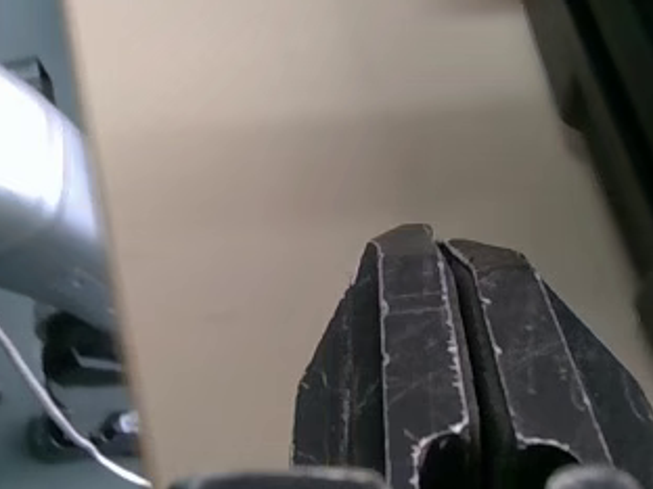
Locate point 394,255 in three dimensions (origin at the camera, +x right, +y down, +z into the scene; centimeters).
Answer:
(0.7, 0.1, 8.3)

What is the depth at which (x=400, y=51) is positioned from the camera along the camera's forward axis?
156mm

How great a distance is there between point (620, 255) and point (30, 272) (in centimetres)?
35.1

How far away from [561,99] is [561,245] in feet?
0.089

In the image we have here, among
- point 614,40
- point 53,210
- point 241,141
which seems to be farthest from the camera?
point 53,210

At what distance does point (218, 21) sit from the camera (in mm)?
160

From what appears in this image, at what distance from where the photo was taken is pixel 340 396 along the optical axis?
0.068 metres

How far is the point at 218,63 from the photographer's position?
15.6cm

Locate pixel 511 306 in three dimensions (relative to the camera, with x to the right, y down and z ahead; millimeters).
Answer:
(17, 5, 74)

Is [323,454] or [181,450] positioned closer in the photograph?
[323,454]

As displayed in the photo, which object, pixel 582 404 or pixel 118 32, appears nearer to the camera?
pixel 582 404

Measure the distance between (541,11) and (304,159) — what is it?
2.03 inches

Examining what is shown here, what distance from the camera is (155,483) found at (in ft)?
0.426

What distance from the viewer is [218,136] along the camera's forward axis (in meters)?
0.151

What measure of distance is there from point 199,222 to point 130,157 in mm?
19

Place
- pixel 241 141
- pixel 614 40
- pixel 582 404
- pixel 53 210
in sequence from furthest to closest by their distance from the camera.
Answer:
pixel 53 210 → pixel 241 141 → pixel 614 40 → pixel 582 404

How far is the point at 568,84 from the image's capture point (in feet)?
0.467

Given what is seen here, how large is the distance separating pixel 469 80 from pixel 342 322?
0.291 feet

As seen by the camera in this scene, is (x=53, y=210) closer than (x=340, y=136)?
No

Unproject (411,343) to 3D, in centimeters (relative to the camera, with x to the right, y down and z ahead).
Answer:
(0.7, 0.8, 6.9)

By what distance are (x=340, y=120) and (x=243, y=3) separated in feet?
0.106

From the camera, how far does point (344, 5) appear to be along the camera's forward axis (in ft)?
0.526

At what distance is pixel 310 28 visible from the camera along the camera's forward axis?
0.158 m
